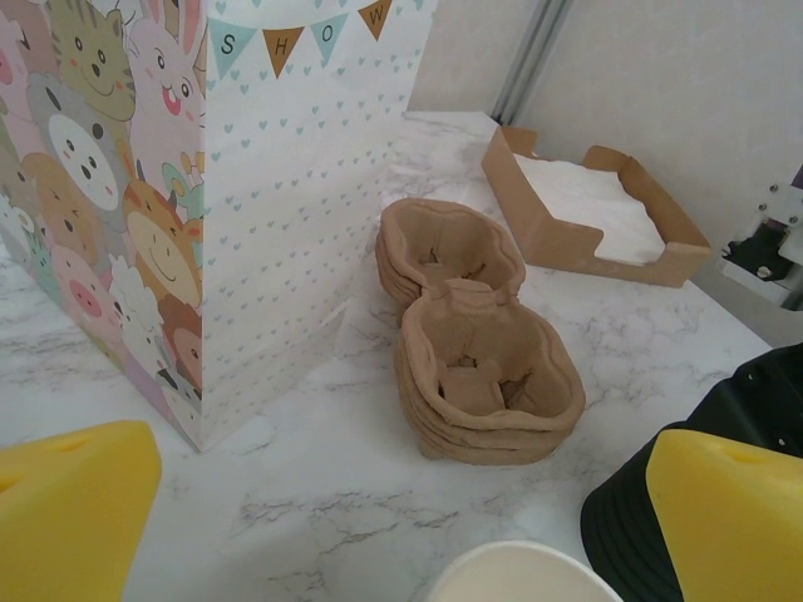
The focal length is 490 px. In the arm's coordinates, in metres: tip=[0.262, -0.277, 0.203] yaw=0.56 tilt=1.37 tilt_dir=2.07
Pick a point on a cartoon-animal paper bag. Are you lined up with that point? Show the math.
Cartoon-animal paper bag: pixel (196, 147)
Spot straight below the gripper: below the picture
Gap right in the picture ≈ -0.069 m
Gap up in the picture ≈ 0.094 m
Picture right, in the arm's axes = (cos(yaw), sin(yaw)) = (cos(0.56), sin(0.56)) = (0.847, 0.531)
Picture up, in the arm's axes = (-sin(yaw), cos(yaw)) = (-0.531, 0.847)
Move = gap right × picture right + gap up × picture up = -0.069 × (0.847, 0.531) + 0.094 × (-0.531, 0.847) = (-0.108, 0.043) m
New position = tip + move = (0.262, -0.277) + (-0.108, 0.043) = (0.154, -0.234) m
Distance to move = √((-0.108)² + 0.043²) = 0.116 m
Lined up (within 0.02 m)? 0.116 ≥ 0.02, so no
